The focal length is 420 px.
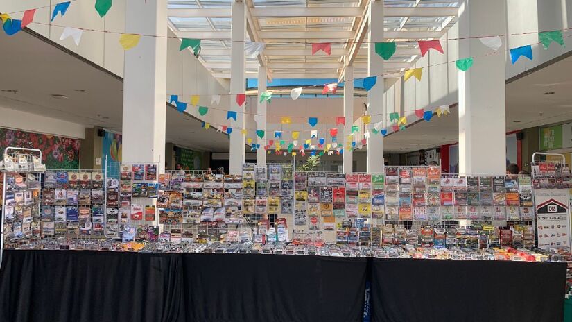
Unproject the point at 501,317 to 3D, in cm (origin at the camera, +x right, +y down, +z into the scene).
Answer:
(175, 127, 338)

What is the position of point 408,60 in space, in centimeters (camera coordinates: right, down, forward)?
(509, -415, 1725)

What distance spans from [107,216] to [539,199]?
13.9ft

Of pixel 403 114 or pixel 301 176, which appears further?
pixel 403 114

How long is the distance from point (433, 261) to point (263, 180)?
176 cm

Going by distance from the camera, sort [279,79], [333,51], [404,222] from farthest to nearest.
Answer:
[279,79] > [333,51] > [404,222]

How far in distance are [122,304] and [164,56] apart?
2819 millimetres

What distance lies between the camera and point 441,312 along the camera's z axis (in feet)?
11.2

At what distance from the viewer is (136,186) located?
426 centimetres

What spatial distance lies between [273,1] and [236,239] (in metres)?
8.73

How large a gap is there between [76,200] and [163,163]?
1063mm

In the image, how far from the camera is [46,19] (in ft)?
15.0

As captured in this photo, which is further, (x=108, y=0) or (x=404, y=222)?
(x=404, y=222)

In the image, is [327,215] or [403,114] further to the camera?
[403,114]

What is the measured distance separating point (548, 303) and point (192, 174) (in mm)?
3413

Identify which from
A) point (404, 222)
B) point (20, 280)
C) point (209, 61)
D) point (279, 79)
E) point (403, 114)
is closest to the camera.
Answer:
point (20, 280)

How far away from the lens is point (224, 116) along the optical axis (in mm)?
14688

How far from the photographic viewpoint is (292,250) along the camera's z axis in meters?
3.71

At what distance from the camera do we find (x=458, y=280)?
11.3 ft

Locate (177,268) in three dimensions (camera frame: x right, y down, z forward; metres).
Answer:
(-0.94, 0.93, 3.59)

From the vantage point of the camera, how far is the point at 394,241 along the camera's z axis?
401 centimetres

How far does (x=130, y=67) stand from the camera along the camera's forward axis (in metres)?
4.70

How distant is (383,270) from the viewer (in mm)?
3494
